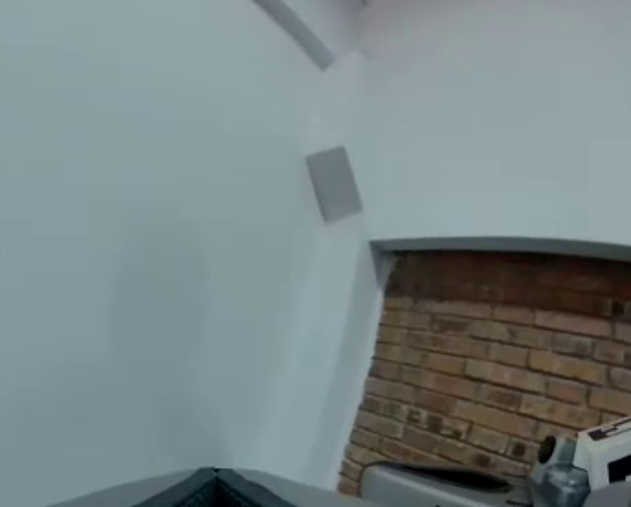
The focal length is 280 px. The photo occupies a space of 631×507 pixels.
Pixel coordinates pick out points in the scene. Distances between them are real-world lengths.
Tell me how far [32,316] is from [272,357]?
644 mm

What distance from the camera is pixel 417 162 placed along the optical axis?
3.155 ft

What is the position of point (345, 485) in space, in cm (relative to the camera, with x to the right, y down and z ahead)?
(16.5, 74.6, 75.0)

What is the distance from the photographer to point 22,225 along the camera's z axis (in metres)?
0.296

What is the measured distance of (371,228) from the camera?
959 mm

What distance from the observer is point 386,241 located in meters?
0.947

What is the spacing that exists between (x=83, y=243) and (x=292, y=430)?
0.756 meters

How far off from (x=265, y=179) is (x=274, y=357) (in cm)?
52.2

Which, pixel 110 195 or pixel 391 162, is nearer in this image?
pixel 110 195

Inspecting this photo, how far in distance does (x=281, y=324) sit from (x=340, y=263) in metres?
0.268

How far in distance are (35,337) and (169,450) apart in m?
0.412

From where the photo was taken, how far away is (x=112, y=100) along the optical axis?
0.456 meters

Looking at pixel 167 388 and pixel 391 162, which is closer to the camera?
pixel 167 388

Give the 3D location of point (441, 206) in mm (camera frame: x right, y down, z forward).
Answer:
(370, -145, 870)

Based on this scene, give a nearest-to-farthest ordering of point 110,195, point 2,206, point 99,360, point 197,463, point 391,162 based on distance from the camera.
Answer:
point 2,206 < point 99,360 < point 110,195 < point 197,463 < point 391,162

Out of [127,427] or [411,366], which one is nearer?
[127,427]

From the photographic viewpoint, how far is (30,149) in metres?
0.317

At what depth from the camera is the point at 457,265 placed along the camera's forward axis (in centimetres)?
93.5

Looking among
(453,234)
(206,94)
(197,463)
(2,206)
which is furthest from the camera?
(453,234)

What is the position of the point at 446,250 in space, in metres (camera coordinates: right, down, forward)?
(0.433, -0.022, 0.967)

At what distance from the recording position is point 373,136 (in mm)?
1082

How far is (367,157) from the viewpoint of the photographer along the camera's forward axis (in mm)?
1019

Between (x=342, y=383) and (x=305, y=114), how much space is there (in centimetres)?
90.6
